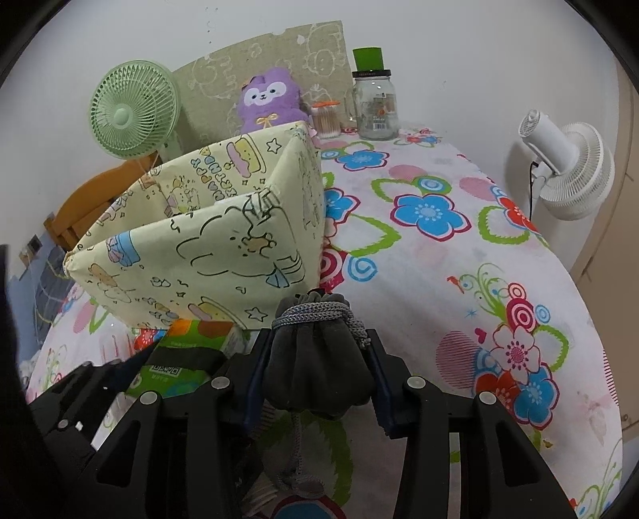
3D dist the point at (500, 186) to the floral tablecloth at (459, 256) (millimetres):
630
the floral tablecloth at (459, 256) distance to camera (millimetres):
175
estimated 3D distance, the point at (189, 128) to the point at (177, 280) (millimetres):
598
farther from viewpoint the point at (130, 177) vs the point at (410, 125):
point at (130, 177)
the point at (152, 210) depth from viewpoint (millimetres):
222
camera depth of the point at (189, 128) (millimetres):
498
range to the point at (500, 186) (millimetres):
554
